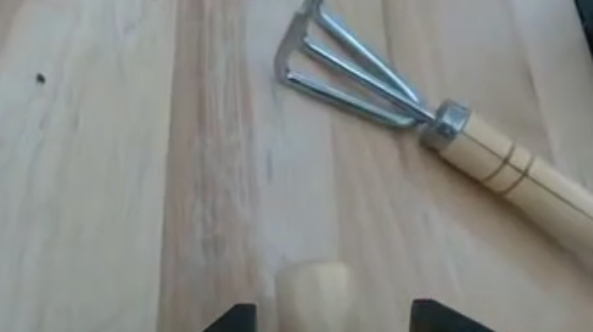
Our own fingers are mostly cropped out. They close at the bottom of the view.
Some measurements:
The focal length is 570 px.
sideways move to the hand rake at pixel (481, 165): 50 millimeters right
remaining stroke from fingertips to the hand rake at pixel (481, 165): 67 millimeters
